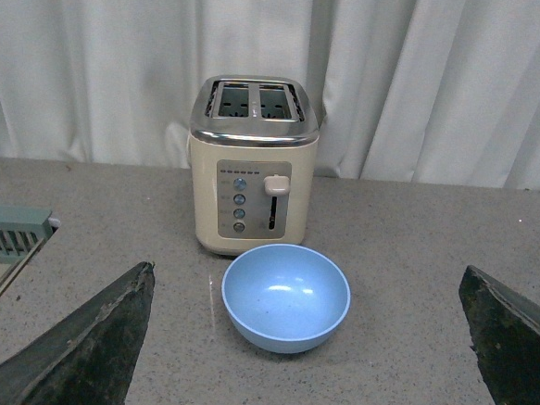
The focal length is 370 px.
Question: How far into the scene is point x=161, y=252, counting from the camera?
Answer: around 506 millimetres

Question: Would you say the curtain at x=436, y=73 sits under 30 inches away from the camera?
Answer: yes

